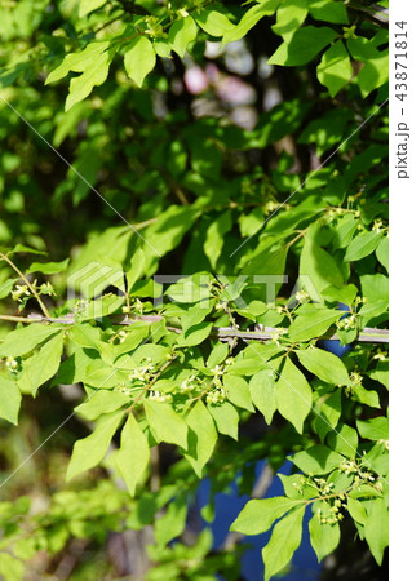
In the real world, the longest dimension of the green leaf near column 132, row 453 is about 0.044 meters.
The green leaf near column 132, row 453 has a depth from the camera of 0.510 meters.
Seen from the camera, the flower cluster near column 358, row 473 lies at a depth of 0.594 meters.
